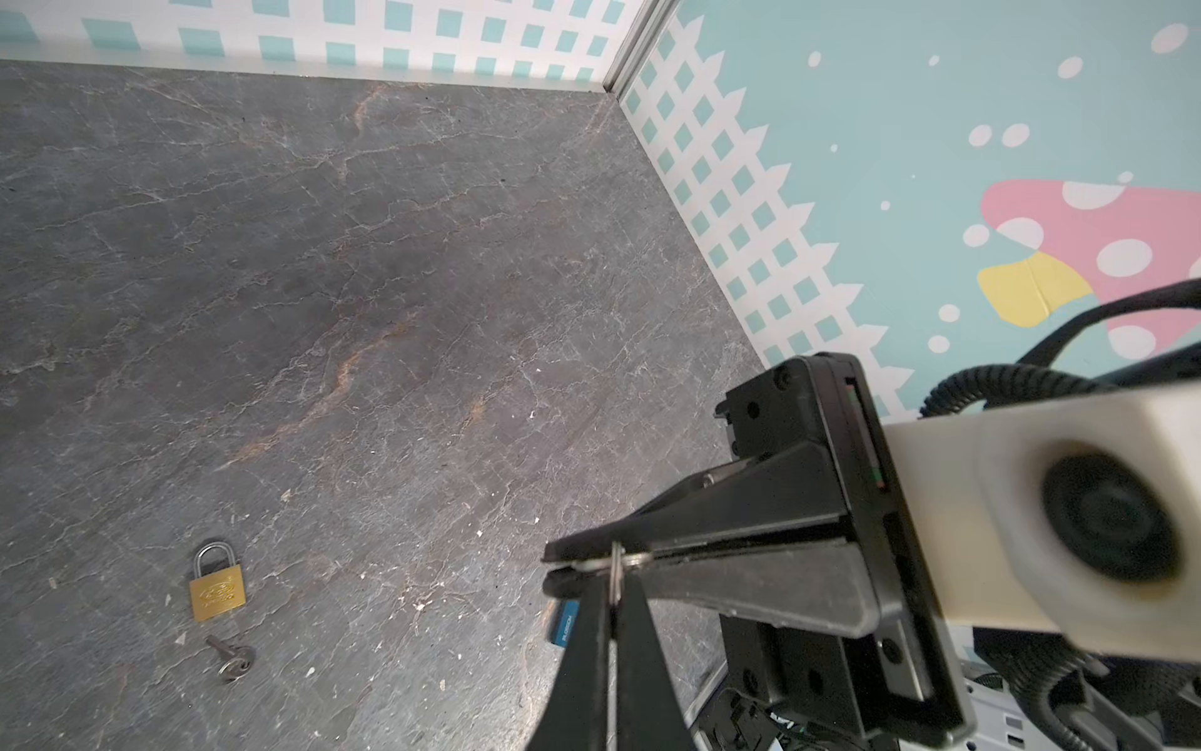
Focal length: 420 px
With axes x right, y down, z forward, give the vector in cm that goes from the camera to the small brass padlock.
(-25.0, 13.7, 26.8)
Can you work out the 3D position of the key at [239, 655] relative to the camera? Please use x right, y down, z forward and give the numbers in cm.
(-23.7, 17.6, 27.0)
